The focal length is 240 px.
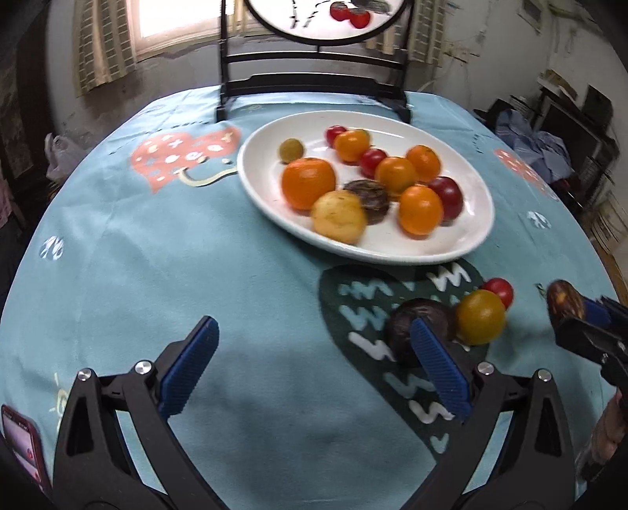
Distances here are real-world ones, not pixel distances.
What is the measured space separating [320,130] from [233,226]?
18.2 cm

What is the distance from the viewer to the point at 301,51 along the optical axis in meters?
0.327

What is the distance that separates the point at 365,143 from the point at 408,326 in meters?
0.189

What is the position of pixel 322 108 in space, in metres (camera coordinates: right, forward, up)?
(0.016, 0.383, 0.254)

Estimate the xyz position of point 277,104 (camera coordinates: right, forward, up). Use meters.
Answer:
(-0.068, 0.383, 0.266)

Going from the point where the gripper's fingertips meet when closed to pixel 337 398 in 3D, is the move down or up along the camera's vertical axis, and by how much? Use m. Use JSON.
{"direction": "down", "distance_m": 0.049}

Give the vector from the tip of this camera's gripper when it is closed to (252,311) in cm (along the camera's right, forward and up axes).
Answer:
(-3.8, 1.4, -0.5)

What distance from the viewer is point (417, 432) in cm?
10.0

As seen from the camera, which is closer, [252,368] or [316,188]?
[252,368]

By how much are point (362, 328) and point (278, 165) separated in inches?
7.02

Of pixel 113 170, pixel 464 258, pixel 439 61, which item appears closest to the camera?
pixel 464 258

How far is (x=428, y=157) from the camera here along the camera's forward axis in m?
0.221

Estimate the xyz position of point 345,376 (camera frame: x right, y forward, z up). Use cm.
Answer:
(1.8, 12.4, -7.4)

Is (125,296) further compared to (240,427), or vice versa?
(125,296)

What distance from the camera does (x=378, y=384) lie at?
121mm

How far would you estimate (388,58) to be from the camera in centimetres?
79.6

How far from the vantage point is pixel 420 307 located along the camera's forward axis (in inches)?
5.30

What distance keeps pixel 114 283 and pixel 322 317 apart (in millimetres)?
164

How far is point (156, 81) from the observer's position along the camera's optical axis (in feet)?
2.298

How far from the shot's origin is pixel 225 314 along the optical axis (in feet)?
0.463

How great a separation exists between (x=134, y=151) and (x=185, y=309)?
26.0cm

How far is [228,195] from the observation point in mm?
208

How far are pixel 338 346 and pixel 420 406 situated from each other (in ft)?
0.215

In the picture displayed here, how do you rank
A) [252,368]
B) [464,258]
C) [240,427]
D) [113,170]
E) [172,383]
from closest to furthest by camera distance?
1. [172,383]
2. [240,427]
3. [252,368]
4. [464,258]
5. [113,170]

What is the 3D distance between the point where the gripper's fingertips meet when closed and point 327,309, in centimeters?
1.9

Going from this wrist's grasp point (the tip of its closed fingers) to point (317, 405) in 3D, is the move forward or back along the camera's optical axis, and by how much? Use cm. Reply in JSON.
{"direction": "back", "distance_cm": 1.8}

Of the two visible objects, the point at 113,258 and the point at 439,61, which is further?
the point at 439,61
